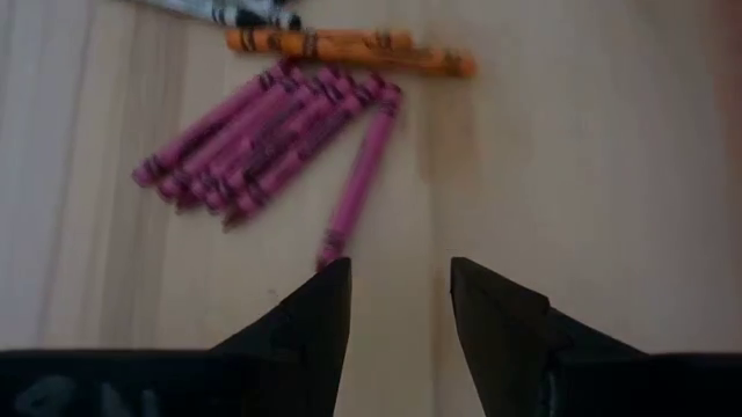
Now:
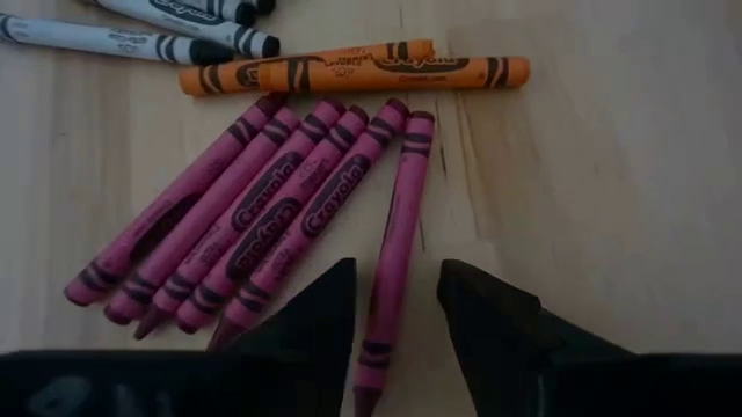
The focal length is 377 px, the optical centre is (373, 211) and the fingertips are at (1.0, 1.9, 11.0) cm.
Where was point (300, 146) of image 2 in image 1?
[304, 97]
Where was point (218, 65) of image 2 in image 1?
[254, 30]
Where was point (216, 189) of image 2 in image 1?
[242, 118]
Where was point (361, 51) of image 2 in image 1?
[356, 34]
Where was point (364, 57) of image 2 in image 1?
[358, 38]
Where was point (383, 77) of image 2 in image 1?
[370, 55]
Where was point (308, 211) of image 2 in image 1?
[304, 144]
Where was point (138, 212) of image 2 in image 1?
[185, 127]
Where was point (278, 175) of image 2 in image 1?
[287, 114]
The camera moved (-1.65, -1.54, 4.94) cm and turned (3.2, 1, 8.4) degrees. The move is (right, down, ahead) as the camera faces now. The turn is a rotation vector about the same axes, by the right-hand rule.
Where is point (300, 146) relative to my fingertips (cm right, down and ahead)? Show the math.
Match in image 1: (304, 97)
Lens distortion: small, but the parallax is too slight for a reliable depth
Estimated depth ≈ 11.4 cm
Right of the camera = (x - centre x) * depth / focal length = (300 - 373) * 11.4 / 377 = -2.2 cm
Down from the camera = (y - centre y) * depth / focal length = (146 - 211) * 11.4 / 377 = -2.0 cm
From the fingertips = (right, down, depth) - fingertips = (-2.2, -2.0, 11.4) - (1.0, 1.9, 11.0) = (-3.2, -3.9, 0.4) cm
Between the fingers? no
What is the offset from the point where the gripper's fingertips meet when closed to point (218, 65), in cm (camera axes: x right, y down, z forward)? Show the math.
Match in image 1: (254, 30)
Lens distortion: small
Corrected for the turn = (254, 30) rotated by (-3.2, -1, -8.4) degrees = (226, 73)
Parallax in x = 226 - 218 = 8 px, too small to triangulate
Estimated depth ≈ 12.1 cm
Right of the camera = (x - centre x) * depth / focal length = (218 - 373) * 12.1 / 377 = -5.0 cm
Down from the camera = (y - centre y) * depth / focal length = (65 - 211) * 12.1 / 377 = -4.7 cm
From the fingertips = (right, down, depth) - fingertips = (-5.0, -4.7, 12.1) - (1.0, 1.9, 11.0) = (-6.0, -6.6, 1.1) cm
Between the fingers? no
